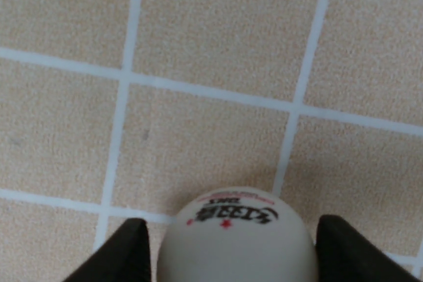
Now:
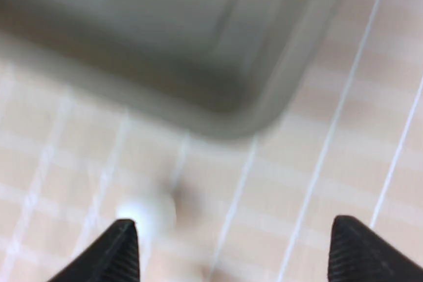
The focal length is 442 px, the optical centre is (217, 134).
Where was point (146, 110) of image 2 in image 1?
out of view
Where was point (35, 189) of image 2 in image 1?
out of view
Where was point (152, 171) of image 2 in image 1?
out of view
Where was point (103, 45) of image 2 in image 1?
out of view
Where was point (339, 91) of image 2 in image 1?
out of view
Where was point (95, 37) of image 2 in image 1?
out of view
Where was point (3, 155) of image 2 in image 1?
out of view
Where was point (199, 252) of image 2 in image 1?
out of view
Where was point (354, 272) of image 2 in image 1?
on the gripper
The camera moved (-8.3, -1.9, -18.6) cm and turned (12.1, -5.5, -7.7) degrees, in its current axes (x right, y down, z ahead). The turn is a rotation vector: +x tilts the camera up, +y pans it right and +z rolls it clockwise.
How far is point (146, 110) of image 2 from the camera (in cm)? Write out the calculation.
Same point in image 1: out of view, so can't triangulate
Estimated depth ~ 22.4 cm
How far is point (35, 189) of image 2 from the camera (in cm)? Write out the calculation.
Same point in image 1: out of view, so can't triangulate
Estimated depth ~ 32.3 cm
